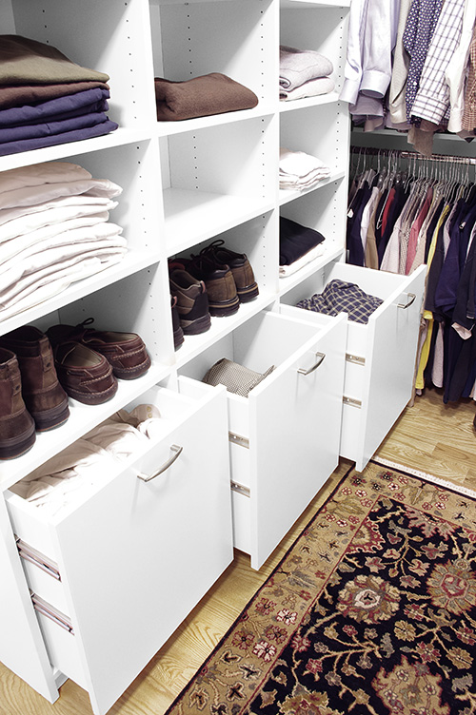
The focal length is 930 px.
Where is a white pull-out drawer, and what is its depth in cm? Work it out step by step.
Pixel: (280, 421)
Edges: (257, 568), (291, 318)
Apparent size = √((291 - 257)² + (568 - 318)²) = 252 px
True size ≈ 63.0 cm
Distance from the camera = focal length × true size / apparent size = 930 × 63.0 / 252 = 232.5 cm
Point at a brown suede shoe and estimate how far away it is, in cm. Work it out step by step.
Pixel: (108, 346)
Edges: (53, 325), (149, 364)
Apparent size = √((149 - 53)² + (364 - 325)²) = 104 px
True size ≈ 23.5 cm
Distance from the camera = focal length × true size / apparent size = 930 × 23.5 / 104 = 210.1 cm
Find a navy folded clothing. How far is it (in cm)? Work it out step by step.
Pixel: (343, 301)
Edges: (296, 303), (381, 304)
Apparent size = √((381 - 296)² + (304 - 303)²) = 85 px
True size ≈ 25.0 cm
Distance from the camera = focal length × true size / apparent size = 930 × 25.0 / 85 = 273.5 cm
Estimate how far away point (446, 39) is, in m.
2.494
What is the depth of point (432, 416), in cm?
304.1
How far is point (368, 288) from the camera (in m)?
2.854
